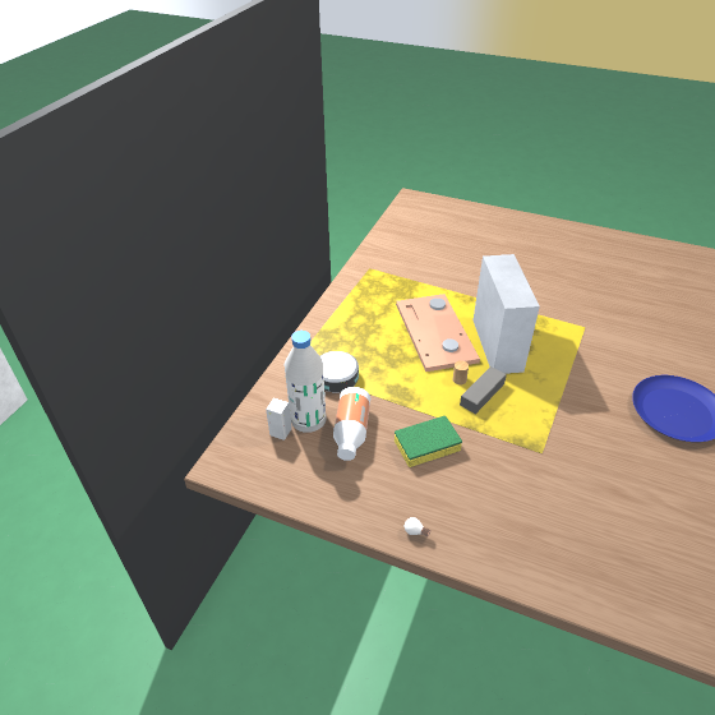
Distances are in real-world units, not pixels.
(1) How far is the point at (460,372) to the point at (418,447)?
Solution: Approximately 0.194 metres.
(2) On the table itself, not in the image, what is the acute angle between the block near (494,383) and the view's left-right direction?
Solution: Approximately 50°.
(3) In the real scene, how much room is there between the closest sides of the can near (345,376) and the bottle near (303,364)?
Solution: Approximately 0.039 metres.
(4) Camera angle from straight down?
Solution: Approximately 47°.
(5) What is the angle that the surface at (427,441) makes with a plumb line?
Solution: Approximately 90°.
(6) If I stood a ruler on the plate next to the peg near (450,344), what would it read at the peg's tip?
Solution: Approximately 0.007 metres.
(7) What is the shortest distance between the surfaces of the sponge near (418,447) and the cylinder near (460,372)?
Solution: Approximately 0.107 metres.
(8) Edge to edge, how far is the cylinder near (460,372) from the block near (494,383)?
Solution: Approximately 0.024 metres.
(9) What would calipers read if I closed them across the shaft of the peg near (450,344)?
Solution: Approximately 0.032 metres.
